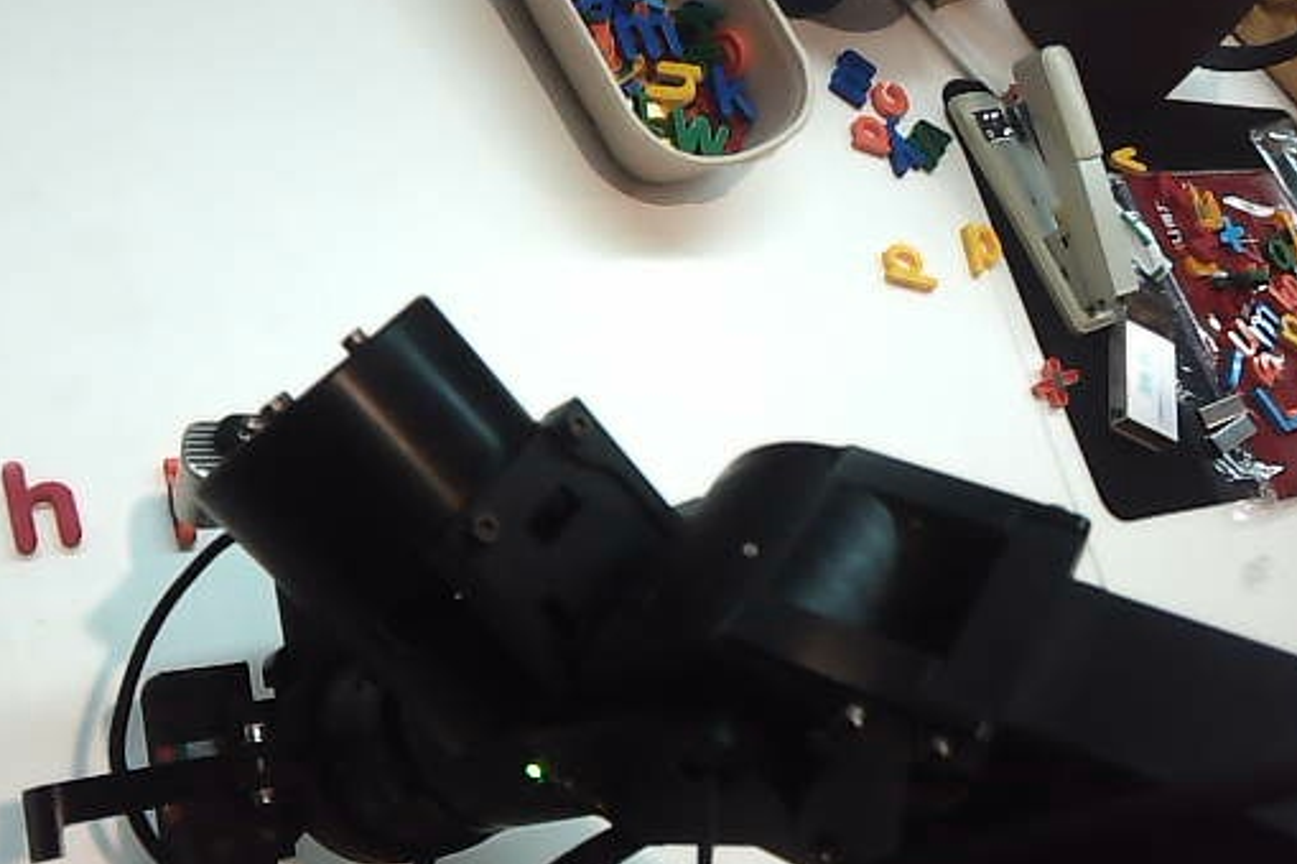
**Question:** Asked which side of the stapler at column 1035, row 141 the red letter at column 49, row 493 is on, which answer would be the truth, right or left?
**Answer:** left

**Question:** If a sensor reports each object's distance from the lens in meters, which reading would be higher, the red letter at column 49, row 493 or the stapler at column 1035, row 141?
**Answer:** the stapler

**Question:** Answer true or false: the red letter at column 49, row 493 is to the left of the stapler at column 1035, row 141.
**Answer:** true

**Question:** For a time-of-flight sensor at the lens, would the red letter at column 49, row 493 or the stapler at column 1035, row 141 return its echo earlier? Answer the red letter at column 49, row 493 or the stapler at column 1035, row 141.
**Answer:** the red letter

**Question:** Turn the image a quarter turn anticlockwise: which of the red letter at column 49, row 493 or the stapler at column 1035, row 141 is then nearer the right-hand edge?
**Answer:** the red letter

